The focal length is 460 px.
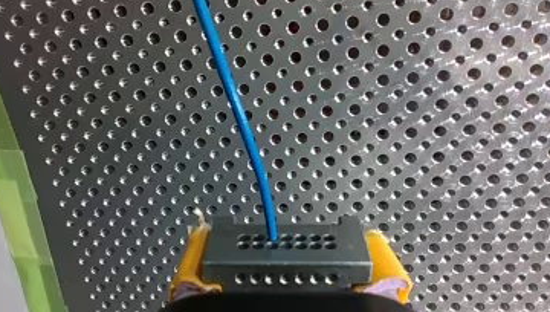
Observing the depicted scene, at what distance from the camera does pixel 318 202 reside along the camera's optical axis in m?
0.368

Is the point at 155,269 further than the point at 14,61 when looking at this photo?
Yes

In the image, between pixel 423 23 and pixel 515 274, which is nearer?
pixel 423 23

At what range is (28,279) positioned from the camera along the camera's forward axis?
439 millimetres

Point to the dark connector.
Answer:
(286, 247)

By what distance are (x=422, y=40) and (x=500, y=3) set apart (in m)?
0.051

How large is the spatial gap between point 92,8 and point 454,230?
0.317 metres

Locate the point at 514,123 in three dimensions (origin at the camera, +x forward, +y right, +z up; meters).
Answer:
(0.325, 0.168, 0.023)

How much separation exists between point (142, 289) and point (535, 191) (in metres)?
0.344

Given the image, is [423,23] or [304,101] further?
[304,101]

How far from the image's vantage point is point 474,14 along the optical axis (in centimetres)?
30.4

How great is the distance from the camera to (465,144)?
0.335 m

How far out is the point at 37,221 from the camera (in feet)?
1.345

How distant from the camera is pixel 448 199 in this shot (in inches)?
13.92

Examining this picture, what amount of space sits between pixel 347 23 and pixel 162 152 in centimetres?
17.1

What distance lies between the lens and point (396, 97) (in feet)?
1.078

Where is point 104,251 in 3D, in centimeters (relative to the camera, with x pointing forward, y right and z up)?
(41.5, -15.4, -8.6)

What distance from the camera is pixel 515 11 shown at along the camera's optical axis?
29.9 centimetres
